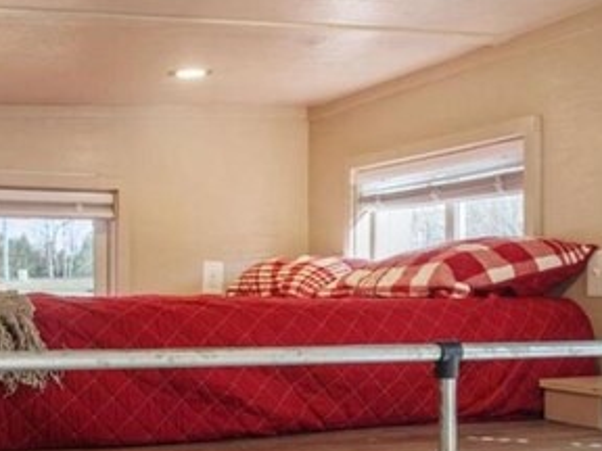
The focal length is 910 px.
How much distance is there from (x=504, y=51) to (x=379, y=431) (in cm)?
146

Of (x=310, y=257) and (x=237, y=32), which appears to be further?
(x=310, y=257)

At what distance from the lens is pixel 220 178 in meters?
4.17

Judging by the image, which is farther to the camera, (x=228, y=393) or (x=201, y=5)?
(x=201, y=5)

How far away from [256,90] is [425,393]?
72.0 inches

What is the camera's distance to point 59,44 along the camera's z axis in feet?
9.31

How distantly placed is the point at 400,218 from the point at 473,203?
44 centimetres

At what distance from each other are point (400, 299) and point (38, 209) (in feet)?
6.40

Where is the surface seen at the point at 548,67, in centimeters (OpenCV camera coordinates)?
(77, -50, 294)

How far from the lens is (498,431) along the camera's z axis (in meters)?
2.30

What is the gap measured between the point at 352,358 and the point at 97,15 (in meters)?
1.40

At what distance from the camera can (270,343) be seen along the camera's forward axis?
2.15 m

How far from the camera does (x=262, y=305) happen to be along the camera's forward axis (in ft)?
7.35

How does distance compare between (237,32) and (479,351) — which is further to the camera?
(237,32)

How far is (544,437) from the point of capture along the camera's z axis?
7.29ft

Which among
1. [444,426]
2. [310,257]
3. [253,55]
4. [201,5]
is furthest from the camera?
[310,257]

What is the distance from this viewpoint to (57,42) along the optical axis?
9.21 ft

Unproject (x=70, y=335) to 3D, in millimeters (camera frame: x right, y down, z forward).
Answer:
(-490, 233, 1892)

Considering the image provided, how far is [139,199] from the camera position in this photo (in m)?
4.03

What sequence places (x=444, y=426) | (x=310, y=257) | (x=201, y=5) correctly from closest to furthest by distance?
1. (x=444, y=426)
2. (x=201, y=5)
3. (x=310, y=257)

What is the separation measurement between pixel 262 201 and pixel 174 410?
231 centimetres

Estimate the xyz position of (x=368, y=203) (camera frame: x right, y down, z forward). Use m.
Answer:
(0.28, -0.10, 3.93)

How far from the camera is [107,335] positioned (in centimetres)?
193
